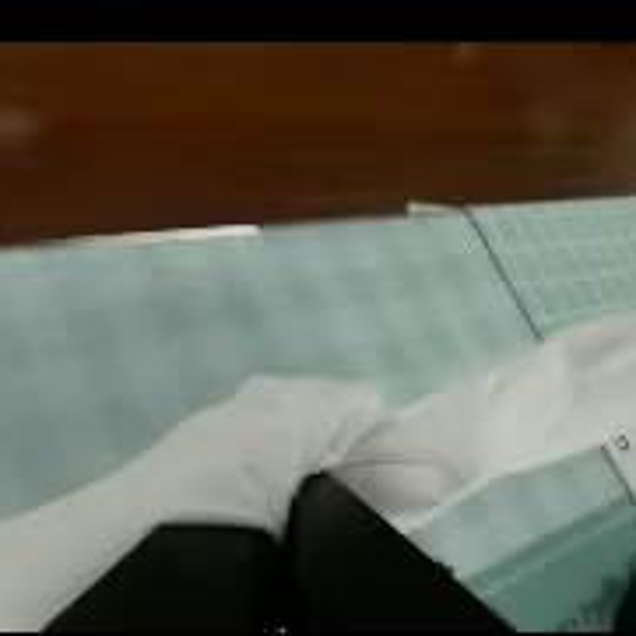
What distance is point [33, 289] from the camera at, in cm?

64.2 cm.

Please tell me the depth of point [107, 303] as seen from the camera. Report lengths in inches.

26.5 in.

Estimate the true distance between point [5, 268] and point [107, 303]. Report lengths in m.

0.082 m.

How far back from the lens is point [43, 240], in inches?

26.5 in.

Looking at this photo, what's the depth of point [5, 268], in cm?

63.6 cm.

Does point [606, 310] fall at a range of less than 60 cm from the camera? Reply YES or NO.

NO.

